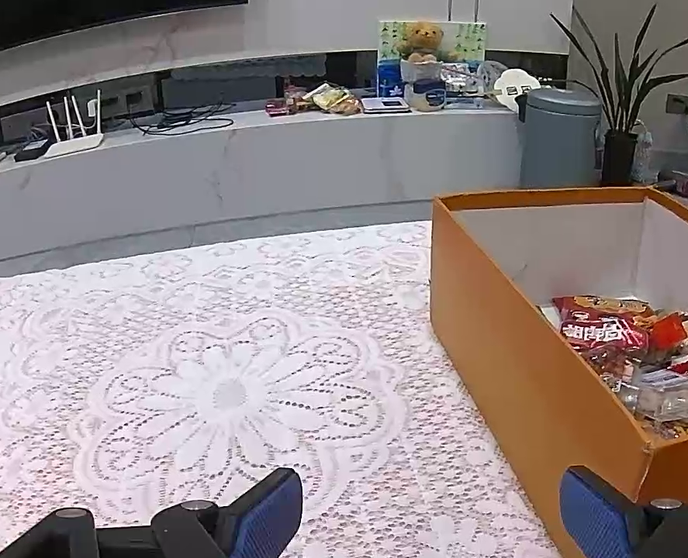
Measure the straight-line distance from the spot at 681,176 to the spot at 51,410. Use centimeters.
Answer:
approx. 229.2 cm
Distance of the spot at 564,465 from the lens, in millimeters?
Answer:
approx. 268 mm
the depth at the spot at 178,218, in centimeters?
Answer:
approx. 177.6 cm
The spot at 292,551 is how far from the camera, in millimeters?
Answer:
approx. 297 mm
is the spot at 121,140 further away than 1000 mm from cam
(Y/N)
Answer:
Y
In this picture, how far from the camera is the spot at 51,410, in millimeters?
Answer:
approx. 417 mm
